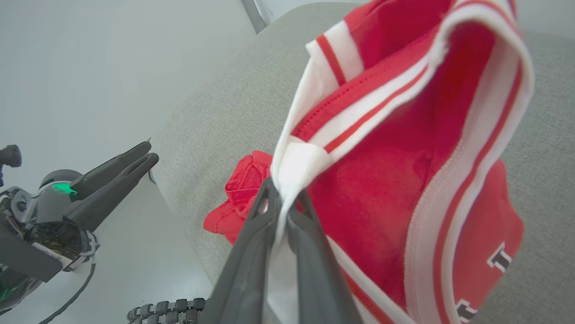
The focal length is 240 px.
Q1. If I drew a straight line from the surface at (215, 40) to the surface at (542, 178), how long would it be?
A1. About 91 centimeters.

Q2. Which is at less depth: the surface at (158, 66) or the surface at (542, 178)?
A2. The surface at (542, 178).

Q3. Need to know if the surface at (296, 20) is further from the camera than the surface at (231, 140).
A3. Yes.

Q4. How far back from the lens is the surface at (531, 210)?
A4. About 16 centimeters.

Q5. Compare the depth of the surface at (104, 176) and the surface at (215, 40); which is closer to the camera?
A5. The surface at (104, 176).

Q6. Kindly provide the distance between the surface at (231, 140) and the surface at (158, 66).
A6. About 58 centimeters.

Q7. I'm wondering how far the surface at (296, 20) is from the surface at (531, 210).
A7. About 47 centimeters.

